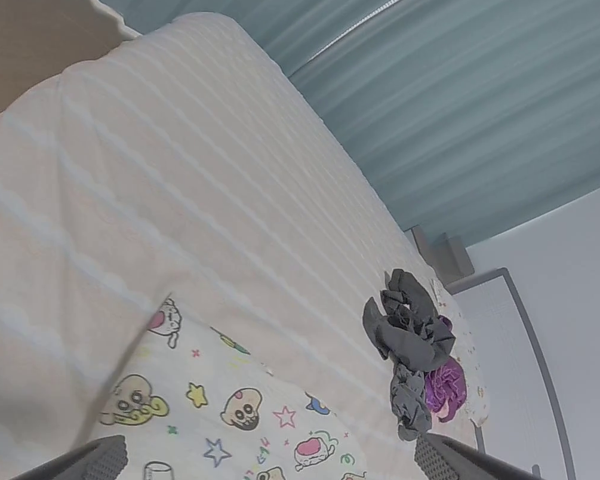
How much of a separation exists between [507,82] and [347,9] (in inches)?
33.16

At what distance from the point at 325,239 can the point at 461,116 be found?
4.218 feet

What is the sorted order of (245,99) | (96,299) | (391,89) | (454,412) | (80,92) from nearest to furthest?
(96,299) < (80,92) < (245,99) < (454,412) < (391,89)

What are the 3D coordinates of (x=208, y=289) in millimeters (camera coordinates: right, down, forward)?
(-102, 54, 332)

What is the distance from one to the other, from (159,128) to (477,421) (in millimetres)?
1756

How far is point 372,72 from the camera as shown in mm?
1358

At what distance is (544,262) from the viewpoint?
167.1 centimetres

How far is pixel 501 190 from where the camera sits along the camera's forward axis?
5.827ft

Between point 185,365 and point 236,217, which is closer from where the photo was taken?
point 185,365

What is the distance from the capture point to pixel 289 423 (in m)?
0.279

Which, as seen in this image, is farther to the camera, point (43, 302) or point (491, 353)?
point (491, 353)

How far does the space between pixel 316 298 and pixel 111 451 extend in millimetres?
468

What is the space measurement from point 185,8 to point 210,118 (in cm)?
110.1

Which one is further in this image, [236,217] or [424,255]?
[424,255]

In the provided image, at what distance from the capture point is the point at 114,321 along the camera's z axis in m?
0.226

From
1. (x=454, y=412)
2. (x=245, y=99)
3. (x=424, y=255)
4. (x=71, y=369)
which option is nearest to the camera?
(x=71, y=369)

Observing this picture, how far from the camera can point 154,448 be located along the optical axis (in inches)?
6.41

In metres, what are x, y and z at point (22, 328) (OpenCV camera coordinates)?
(-0.195, 0.056, 0.161)

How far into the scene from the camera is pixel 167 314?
0.830 feet

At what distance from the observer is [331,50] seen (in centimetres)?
129.0

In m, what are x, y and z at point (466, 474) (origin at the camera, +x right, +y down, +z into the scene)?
(0.045, 0.058, 0.061)

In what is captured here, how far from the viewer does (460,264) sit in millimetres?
2008

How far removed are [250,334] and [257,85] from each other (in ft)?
2.363
